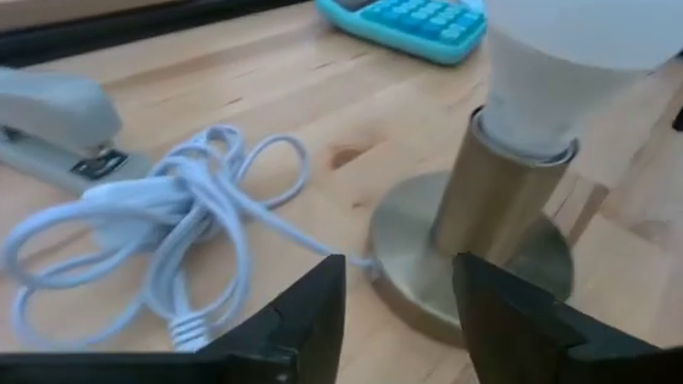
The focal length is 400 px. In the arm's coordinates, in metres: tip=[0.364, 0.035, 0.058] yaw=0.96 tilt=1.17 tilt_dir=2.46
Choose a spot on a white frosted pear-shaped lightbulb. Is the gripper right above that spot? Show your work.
White frosted pear-shaped lightbulb: pixel (581, 35)
Where the gripper would land: (364, 368)
Offset right in the picture: about 0.031 m
Offset up in the picture: about 0.027 m
Picture right, in the arm's axes = (cos(yaw), sin(yaw)) = (cos(0.96), sin(0.96)) = (0.574, 0.819)
Picture up, in the arm's axes = (-sin(yaw), cos(yaw)) = (-0.819, 0.574)
Move = offset right * picture right + offset up * picture up = 0.031 * (0.574, 0.819) + 0.027 * (-0.819, 0.574) = (-0.004, 0.041) m
Target = tip + move = (0.364, 0.035) + (-0.004, 0.041) = (0.360, 0.076) m
Distance to move = sqrt((-0.004)^2 + 0.041^2) = 0.041 m
Lined up (within 0.02 m)? 0.041 >= 0.02, so no
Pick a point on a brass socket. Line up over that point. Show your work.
Brass socket: pixel (501, 184)
Where the gripper would land: (364, 368)
Offset right in the picture: about 0.039 m
Offset up in the picture: about 0.039 m
Picture right, in the arm's axes = (cos(yaw), sin(yaw)) = (cos(0.96), sin(0.96)) = (0.574, 0.819)
Picture up, in the arm's axes = (-sin(yaw), cos(yaw)) = (-0.819, 0.574)
Move = offset right * picture right + offset up * picture up = 0.039 * (0.574, 0.819) + 0.039 * (-0.819, 0.574) = (-0.010, 0.054) m
Target = tip + move = (0.364, 0.035) + (-0.010, 0.054) = (0.354, 0.089) m
Distance to move = sqrt((-0.010)^2 + 0.054^2) = 0.055 m
Lined up before the move (within 0.02 m)? 0.055 >= 0.02, so no
